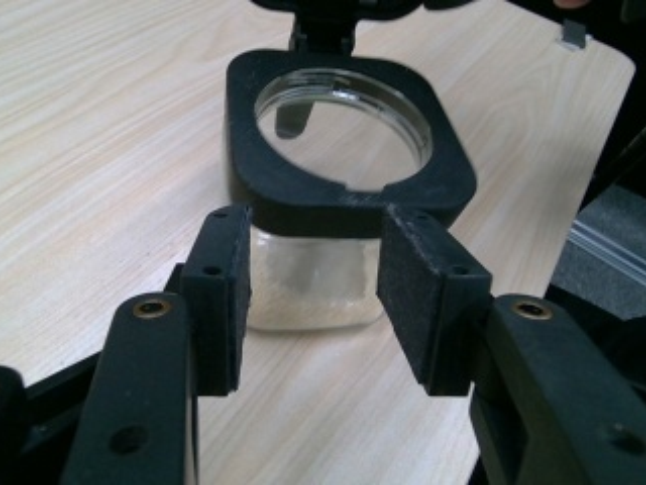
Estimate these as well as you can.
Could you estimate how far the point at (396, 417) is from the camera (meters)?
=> Roughly 0.171 m
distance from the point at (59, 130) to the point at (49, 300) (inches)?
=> Roughly 4.0 in
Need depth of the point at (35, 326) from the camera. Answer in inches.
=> Roughly 6.2 in
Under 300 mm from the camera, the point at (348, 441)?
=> Yes
